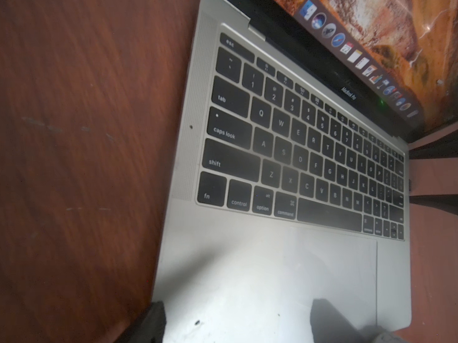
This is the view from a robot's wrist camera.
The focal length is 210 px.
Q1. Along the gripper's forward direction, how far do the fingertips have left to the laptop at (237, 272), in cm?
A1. 3.0cm in the pointing direction.

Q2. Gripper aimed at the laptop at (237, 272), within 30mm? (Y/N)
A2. Y.

